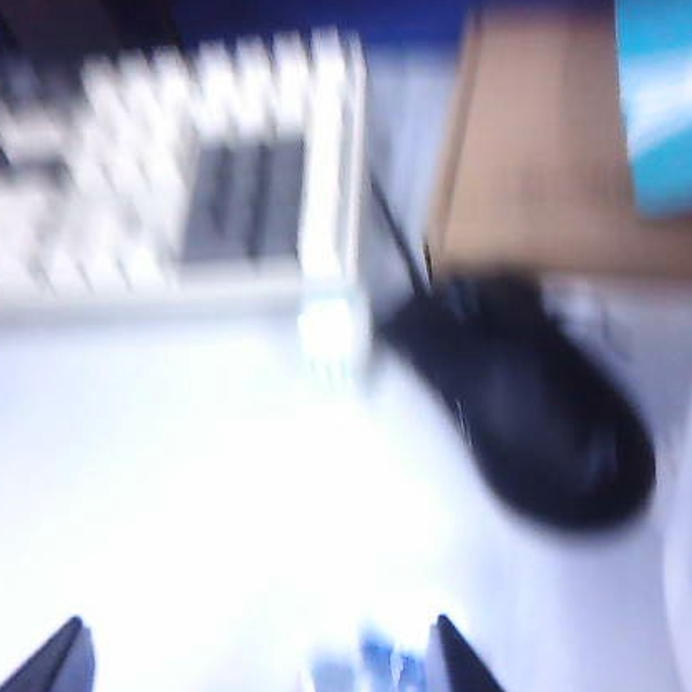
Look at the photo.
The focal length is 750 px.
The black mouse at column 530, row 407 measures 5.5 centimeters across.
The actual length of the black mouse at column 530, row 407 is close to 11.3 centimeters.
